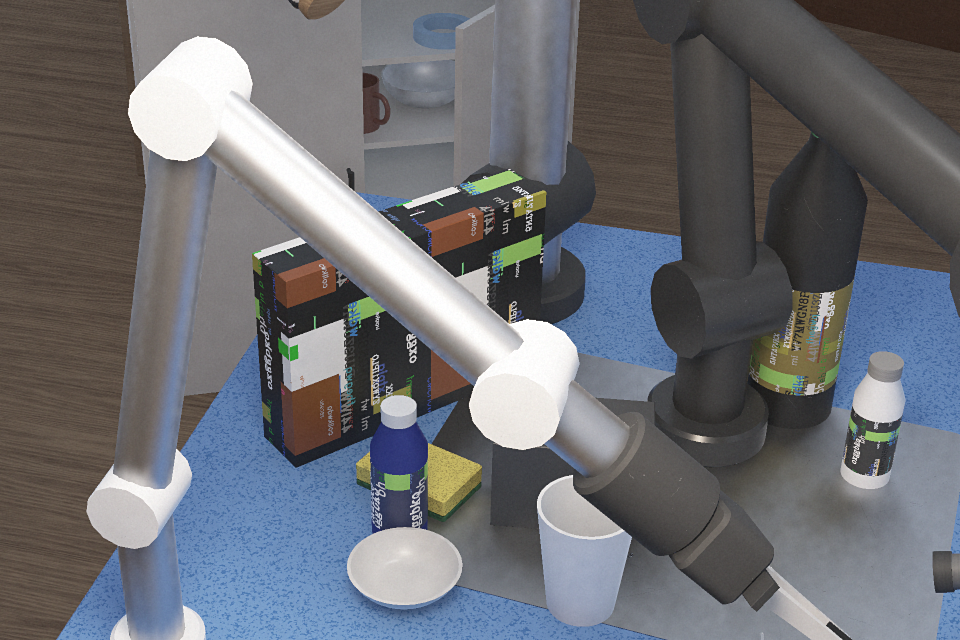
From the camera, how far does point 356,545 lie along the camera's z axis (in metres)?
1.347

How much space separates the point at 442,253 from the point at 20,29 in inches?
134.31

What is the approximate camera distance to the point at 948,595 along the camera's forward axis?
4.418 ft

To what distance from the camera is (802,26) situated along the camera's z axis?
48.40 inches

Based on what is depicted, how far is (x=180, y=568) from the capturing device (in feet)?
4.447

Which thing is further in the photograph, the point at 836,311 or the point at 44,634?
the point at 44,634

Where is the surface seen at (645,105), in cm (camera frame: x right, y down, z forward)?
(43.6, -56.5, 419.2)

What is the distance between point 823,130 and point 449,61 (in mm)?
1925

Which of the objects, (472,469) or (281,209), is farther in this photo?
(472,469)

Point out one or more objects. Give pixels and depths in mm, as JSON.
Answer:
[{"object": "cup", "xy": [579, 560], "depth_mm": 1255}]

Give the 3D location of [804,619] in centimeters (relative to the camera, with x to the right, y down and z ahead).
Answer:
(20.9, 19.3, 102.6)

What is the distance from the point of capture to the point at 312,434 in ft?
4.802

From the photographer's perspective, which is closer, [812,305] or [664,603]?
[664,603]

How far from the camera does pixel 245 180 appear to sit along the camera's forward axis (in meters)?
0.964

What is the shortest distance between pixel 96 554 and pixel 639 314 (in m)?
1.331

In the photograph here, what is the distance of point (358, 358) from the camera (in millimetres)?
1455

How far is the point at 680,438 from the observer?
4.833 ft

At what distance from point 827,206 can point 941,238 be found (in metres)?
0.314
